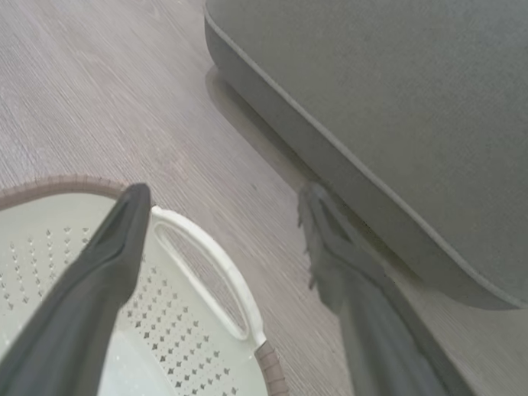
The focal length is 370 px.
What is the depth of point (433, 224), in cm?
40.4
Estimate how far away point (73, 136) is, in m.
0.481
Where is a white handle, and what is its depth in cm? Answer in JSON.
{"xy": [167, 219], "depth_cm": 26.2}
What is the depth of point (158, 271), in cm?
29.0
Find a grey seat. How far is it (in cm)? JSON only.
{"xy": [497, 104], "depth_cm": 33.1}
